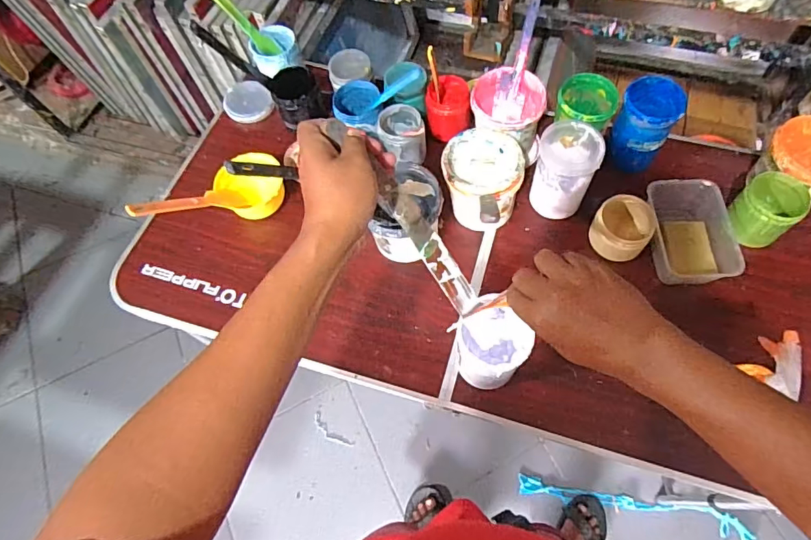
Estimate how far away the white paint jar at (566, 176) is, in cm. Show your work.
Edges: (576, 121), (558, 220)
Physical span ≈ 16.9 cm
Apparent span = √((576 - 558)² + (220 - 121)²) = 101 px
Focal length ≈ 480 px
Distance from the camera = focal length · physical span / apparent span = 480 · 16.9 / 101 = 80.3 cm
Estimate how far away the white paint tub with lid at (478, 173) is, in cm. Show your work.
Edges: (483, 128), (483, 232)
Physical span ≈ 17.4 cm
Apparent span = 232 - 128 = 104 px
Distance from the camera = focal length · physical span / apparent span = 480 · 17.4 / 104 = 80.3 cm
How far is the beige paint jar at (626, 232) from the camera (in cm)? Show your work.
Edges: (588, 228), (657, 227)
Physical span ≈ 11.5 cm
Apparent span = √((657 - 588)² + (228 - 227)²) = 69 px
Distance from the camera = focal length · physical span / apparent span = 480 · 11.5 / 69 = 80.0 cm
